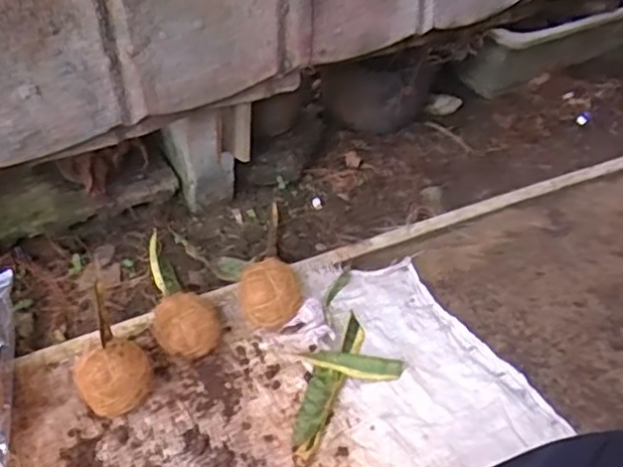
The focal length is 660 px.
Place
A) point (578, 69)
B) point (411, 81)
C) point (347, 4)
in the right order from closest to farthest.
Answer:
point (347, 4)
point (411, 81)
point (578, 69)

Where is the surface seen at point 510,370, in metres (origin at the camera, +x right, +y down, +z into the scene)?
(0.260, 0.180, 0.890)

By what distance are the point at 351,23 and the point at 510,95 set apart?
514 mm

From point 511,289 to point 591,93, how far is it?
1.668ft

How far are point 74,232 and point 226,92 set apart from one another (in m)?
0.329

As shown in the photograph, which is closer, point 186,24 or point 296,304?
point 186,24

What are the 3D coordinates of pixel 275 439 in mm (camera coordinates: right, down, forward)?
(-43, 245, 788)

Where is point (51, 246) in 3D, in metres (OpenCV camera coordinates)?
(-0.366, 0.019, 0.908)

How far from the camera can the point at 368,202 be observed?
1.080m

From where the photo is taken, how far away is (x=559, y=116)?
125.8 cm

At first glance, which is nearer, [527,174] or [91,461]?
[91,461]

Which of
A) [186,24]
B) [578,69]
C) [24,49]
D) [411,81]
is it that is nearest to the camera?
[24,49]

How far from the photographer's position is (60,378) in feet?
2.576

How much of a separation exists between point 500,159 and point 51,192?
28.79 inches

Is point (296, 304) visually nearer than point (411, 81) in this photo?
Yes

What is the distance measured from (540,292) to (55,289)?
68.9 cm

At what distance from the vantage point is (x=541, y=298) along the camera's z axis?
986 millimetres

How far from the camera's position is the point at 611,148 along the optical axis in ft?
4.181

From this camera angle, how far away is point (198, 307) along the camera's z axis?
81.7cm

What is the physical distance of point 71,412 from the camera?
2.488 ft

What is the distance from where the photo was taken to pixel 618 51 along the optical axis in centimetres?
131.8

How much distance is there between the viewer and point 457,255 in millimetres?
1028

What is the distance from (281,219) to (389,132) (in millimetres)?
263
